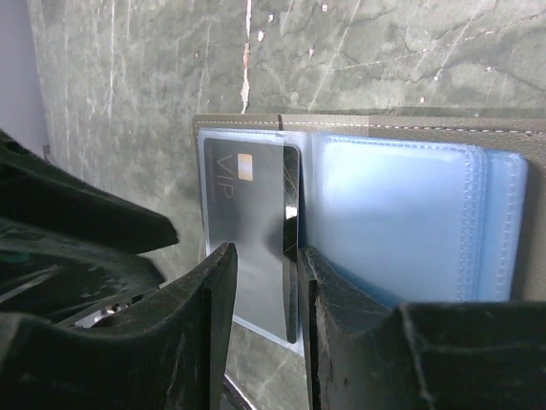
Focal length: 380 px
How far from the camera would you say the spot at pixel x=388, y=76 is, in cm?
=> 11.2 centimeters
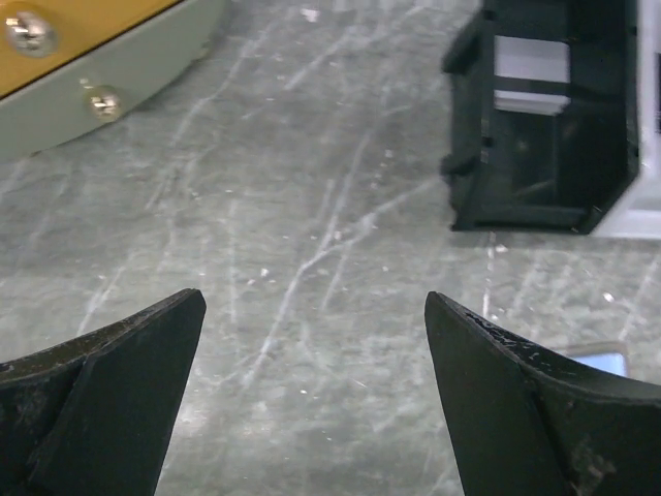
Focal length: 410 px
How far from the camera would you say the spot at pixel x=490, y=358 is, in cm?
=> 10.0 centimeters
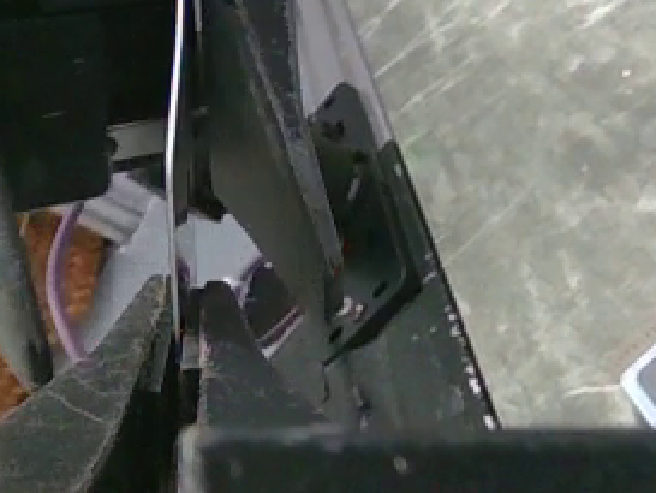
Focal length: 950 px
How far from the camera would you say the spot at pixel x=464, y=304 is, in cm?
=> 42.6 centimeters
